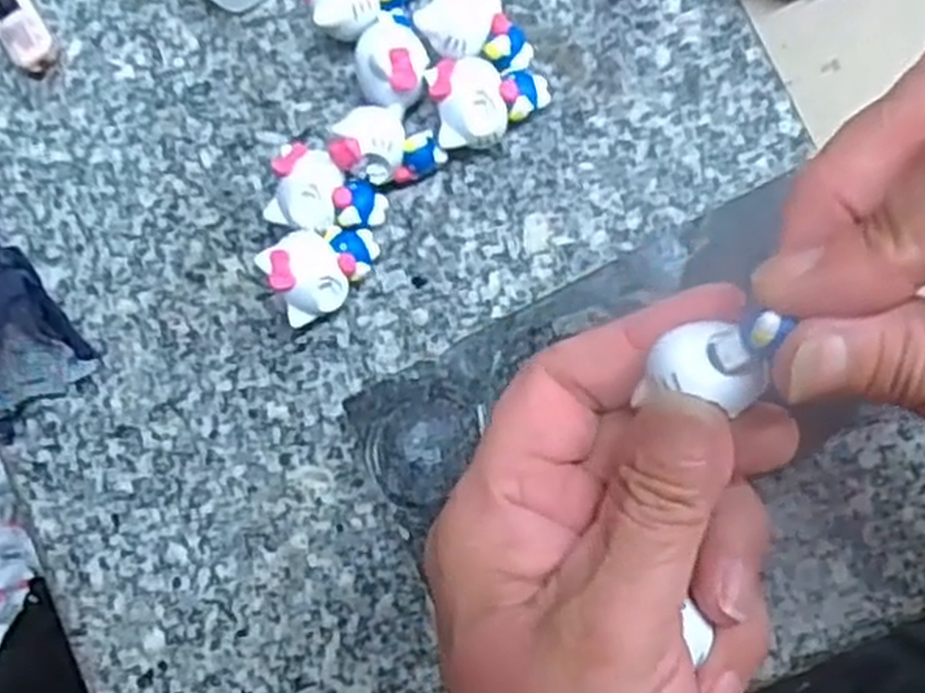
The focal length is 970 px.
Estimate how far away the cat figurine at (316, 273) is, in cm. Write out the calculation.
Opposite edges: (272, 294), (371, 235)
Real size ≈ 3.6 cm
Apparent size = √((371 − 272)² + (294 − 235)²) = 115 px
Distance from the camera = focal length × real size / apparent size = 970 × 3.6 / 115 = 30.4 cm
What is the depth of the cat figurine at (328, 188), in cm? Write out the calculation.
Opposite edges: (264, 208), (387, 208)
Real size ≈ 3.8 cm
Apparent size = 387 − 264 = 123 px
Distance from the camera = focal length × real size / apparent size = 970 × 3.8 / 123 = 30.0 cm
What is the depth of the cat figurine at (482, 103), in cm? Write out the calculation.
Opposite edges: (427, 94), (550, 94)
Real size ≈ 3.8 cm
Apparent size = 550 − 427 = 123 px
Distance from the camera = focal length × real size / apparent size = 970 × 3.8 / 123 = 30.0 cm
